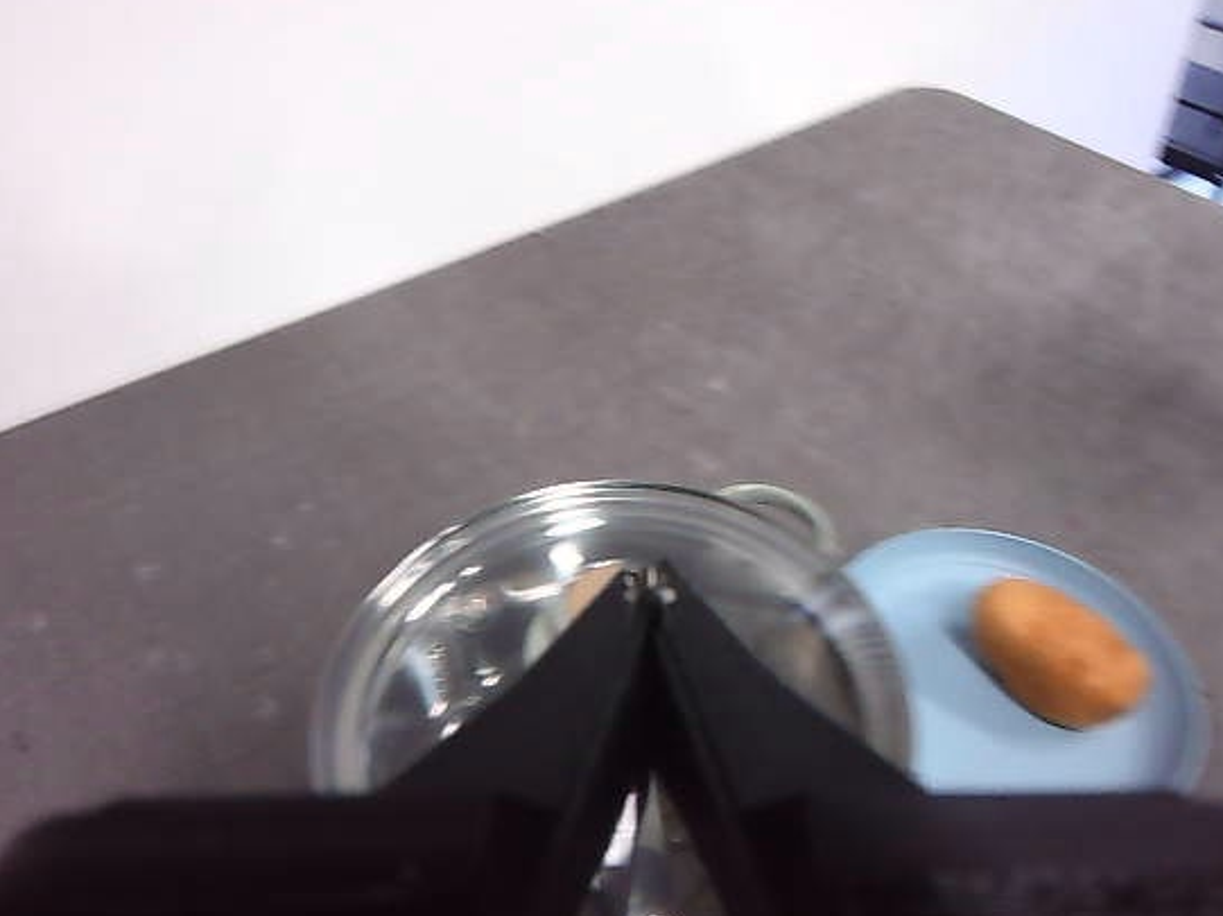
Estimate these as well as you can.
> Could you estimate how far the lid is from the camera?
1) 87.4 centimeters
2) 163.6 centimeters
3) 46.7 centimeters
3) 46.7 centimeters
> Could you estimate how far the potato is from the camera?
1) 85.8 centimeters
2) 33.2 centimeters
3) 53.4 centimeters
3) 53.4 centimeters
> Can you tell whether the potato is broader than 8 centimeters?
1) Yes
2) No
2) No
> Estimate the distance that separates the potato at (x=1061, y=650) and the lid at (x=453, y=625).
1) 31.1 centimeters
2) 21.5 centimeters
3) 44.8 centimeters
1) 31.1 centimeters
